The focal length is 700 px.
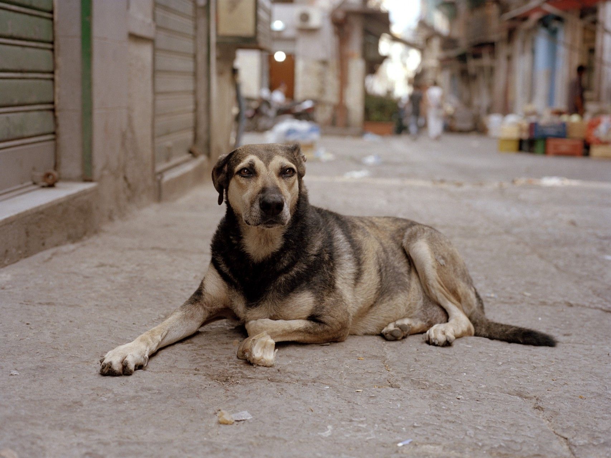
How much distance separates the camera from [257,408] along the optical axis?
2928 millimetres

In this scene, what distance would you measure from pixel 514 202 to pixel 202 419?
317 inches

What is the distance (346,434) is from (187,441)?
615 millimetres

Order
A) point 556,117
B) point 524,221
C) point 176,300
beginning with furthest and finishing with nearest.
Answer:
point 556,117 → point 524,221 → point 176,300

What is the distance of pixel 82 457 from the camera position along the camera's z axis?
7.91 ft

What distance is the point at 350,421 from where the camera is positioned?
2.85 meters

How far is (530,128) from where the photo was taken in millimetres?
18922

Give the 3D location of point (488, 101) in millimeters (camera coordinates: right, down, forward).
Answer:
(9737, -6786, 36969)

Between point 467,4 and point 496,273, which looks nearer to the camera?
point 496,273

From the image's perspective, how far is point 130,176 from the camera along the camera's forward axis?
24.7 ft

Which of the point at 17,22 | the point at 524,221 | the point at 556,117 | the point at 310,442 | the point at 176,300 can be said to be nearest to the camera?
the point at 310,442

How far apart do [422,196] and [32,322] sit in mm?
7245

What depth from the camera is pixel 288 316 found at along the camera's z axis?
3635 millimetres

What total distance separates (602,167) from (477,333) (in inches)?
479

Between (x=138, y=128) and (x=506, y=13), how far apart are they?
96.4 feet

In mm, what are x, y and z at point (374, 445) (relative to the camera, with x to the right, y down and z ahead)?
(262, 823, 2639)

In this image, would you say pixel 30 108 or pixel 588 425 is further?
pixel 30 108

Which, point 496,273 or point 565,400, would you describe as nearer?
point 565,400

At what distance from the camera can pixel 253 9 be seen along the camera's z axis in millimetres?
12422

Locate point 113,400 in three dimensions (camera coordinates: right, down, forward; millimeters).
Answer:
(-803, 716, 2906)

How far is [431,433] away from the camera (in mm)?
2762

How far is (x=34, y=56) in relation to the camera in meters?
5.93

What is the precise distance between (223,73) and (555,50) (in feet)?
55.0
